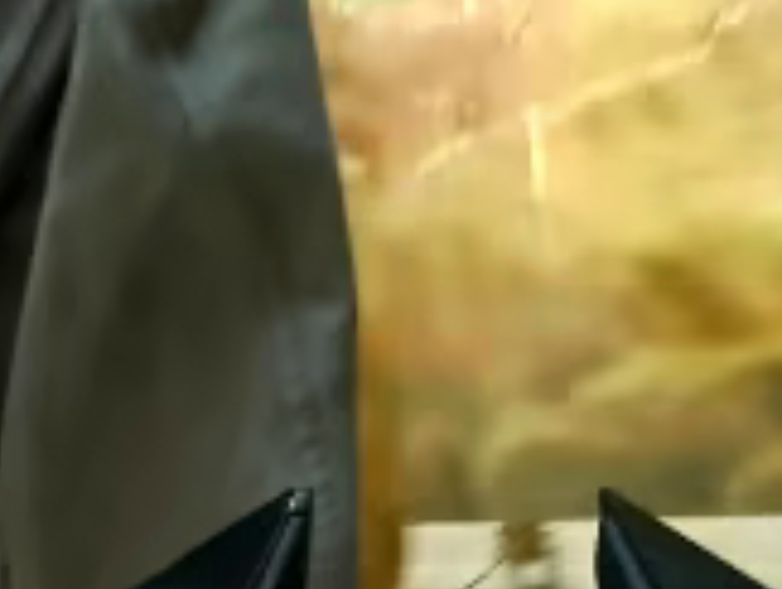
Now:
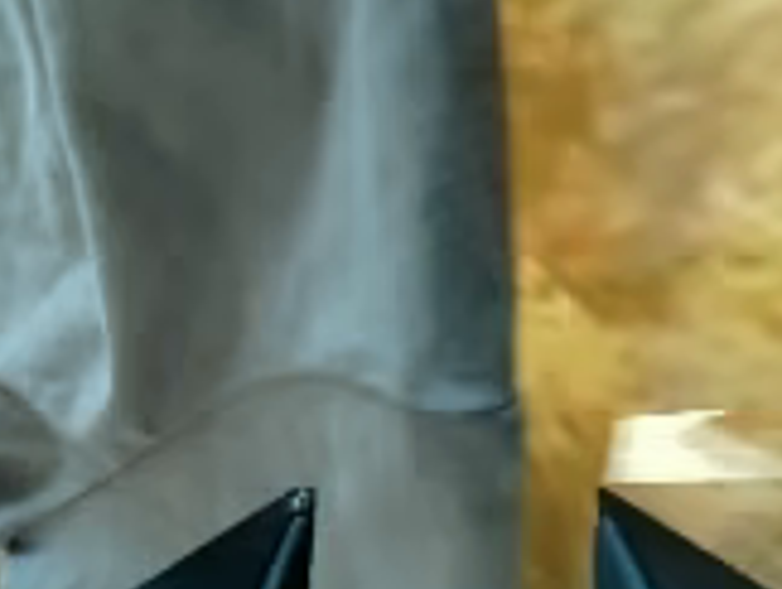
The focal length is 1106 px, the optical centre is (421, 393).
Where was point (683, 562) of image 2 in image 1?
on the gripper
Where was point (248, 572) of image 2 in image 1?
on the gripper
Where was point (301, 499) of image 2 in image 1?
on the gripper
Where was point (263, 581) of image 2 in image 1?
on the gripper
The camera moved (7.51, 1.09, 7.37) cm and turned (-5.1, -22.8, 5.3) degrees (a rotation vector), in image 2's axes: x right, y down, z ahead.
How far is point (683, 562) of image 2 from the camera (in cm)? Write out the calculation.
Same point in image 1: it moves with the camera, so can't triangulate
Depth by eye ≈ 13.6 cm
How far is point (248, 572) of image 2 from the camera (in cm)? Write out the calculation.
Same point in image 1: it moves with the camera, so can't triangulate
Depth by eye ≈ 13.3 cm
